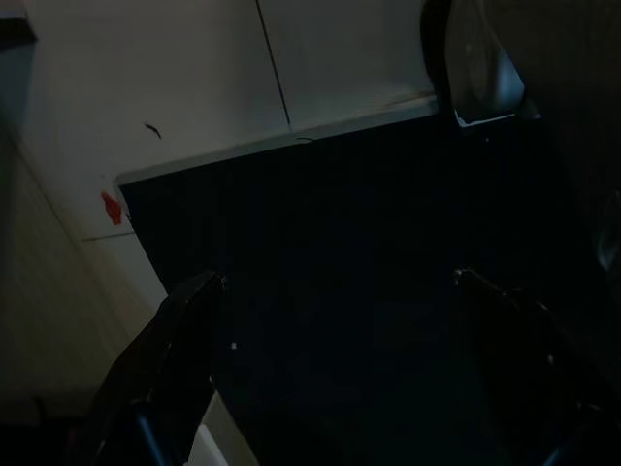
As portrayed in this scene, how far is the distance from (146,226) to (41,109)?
0.192 metres

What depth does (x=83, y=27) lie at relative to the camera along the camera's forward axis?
0.437 m

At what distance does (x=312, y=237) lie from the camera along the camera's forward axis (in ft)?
1.570

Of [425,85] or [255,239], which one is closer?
[425,85]

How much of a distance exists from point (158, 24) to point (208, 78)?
73mm

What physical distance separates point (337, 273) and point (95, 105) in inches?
14.01

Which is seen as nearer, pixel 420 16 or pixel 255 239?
pixel 420 16

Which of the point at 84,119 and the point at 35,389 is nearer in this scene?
the point at 84,119

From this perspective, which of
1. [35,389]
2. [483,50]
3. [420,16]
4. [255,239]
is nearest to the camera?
[483,50]

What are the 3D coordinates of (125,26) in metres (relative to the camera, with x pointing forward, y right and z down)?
(0.425, -0.203, -0.222)

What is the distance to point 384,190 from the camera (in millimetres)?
436

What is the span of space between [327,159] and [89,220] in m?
0.355

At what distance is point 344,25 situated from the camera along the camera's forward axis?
1.232ft

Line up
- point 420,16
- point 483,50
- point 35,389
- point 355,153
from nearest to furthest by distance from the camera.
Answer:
point 483,50
point 420,16
point 355,153
point 35,389

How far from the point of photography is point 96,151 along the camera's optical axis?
0.501 m

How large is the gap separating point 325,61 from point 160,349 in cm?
37.6

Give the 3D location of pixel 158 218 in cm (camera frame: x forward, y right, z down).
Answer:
(52.0, -20.4, -1.7)

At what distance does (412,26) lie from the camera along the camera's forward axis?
0.364 meters

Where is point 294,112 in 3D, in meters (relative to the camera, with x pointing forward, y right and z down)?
(0.422, -0.021, -0.127)

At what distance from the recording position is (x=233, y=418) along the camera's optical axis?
0.679m

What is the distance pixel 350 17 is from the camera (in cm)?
37.1

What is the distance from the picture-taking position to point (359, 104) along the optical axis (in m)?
0.404

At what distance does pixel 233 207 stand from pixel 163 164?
10.0cm
